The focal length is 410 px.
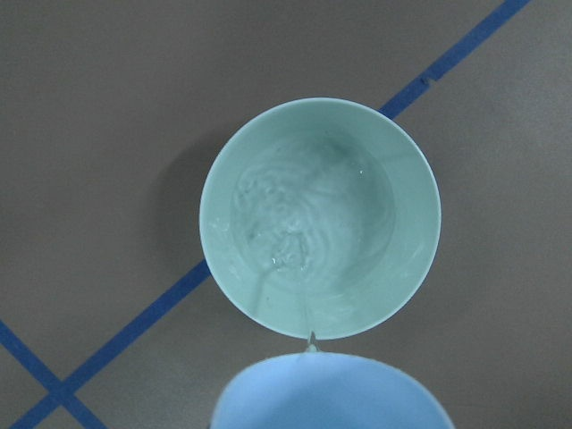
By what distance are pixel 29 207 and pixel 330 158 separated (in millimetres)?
178

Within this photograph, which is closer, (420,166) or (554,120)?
(420,166)

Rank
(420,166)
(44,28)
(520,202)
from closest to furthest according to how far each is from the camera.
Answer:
(420,166) → (44,28) → (520,202)

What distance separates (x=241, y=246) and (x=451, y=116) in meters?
0.15

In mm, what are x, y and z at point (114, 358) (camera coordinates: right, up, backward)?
(-104, -88, -249)

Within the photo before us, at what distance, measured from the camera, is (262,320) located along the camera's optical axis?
8.24 inches

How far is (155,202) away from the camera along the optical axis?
0.797ft

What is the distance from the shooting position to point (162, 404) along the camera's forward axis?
25.3 centimetres

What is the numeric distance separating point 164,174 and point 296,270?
9.6cm

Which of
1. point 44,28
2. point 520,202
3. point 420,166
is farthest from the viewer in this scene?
point 520,202

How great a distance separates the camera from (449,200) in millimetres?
251

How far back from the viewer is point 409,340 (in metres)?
0.26

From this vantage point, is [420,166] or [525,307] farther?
[525,307]

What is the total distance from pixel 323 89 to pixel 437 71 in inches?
2.69

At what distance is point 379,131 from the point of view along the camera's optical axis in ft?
0.69

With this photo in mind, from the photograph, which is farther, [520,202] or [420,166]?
[520,202]

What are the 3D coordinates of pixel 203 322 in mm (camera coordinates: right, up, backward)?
(-50, -66, -250)

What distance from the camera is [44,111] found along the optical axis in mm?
236

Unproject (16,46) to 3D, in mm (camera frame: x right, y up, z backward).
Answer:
(-153, 95, -233)

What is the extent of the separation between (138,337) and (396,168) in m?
0.18

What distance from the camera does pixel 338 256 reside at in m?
0.25

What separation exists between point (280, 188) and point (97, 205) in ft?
0.35

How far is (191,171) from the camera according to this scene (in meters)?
0.24
